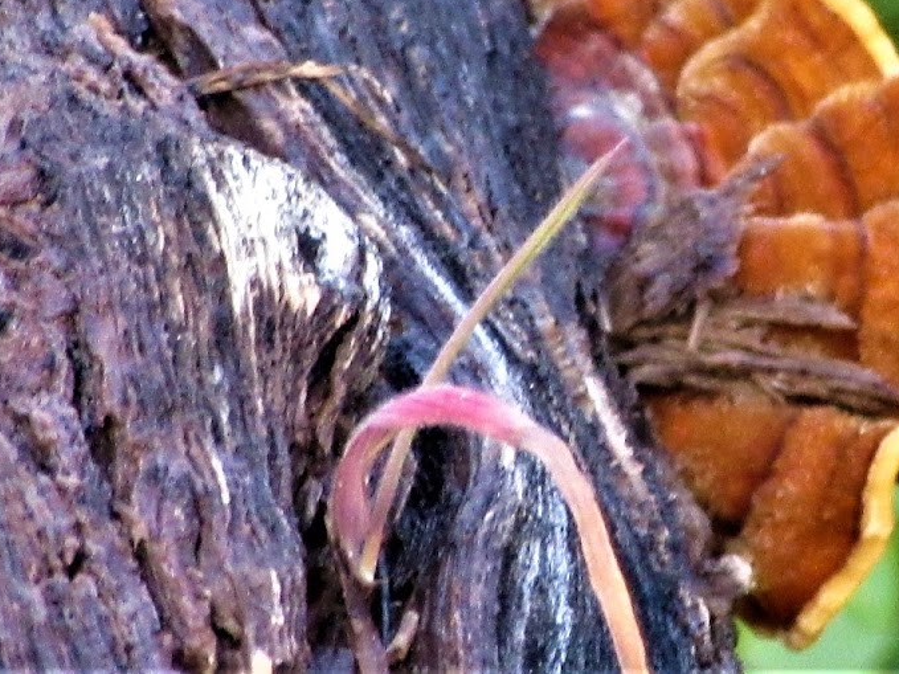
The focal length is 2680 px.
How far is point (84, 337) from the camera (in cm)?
15.9
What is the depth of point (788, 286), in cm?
18.8
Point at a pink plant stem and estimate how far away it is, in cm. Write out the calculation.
Position in the image: (461, 340)
Edge pixels: (356, 576), (624, 141)
Size in the image = √((624 − 356)² + (576 − 141)²) = 511 px
Physical size ≈ 2.9 cm
Distance = focal length × physical size / size in the image = 2680 × 2.9 / 511 = 15.2 cm
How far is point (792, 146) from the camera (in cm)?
19.1
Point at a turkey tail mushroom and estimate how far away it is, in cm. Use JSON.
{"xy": [767, 200], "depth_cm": 19.0}
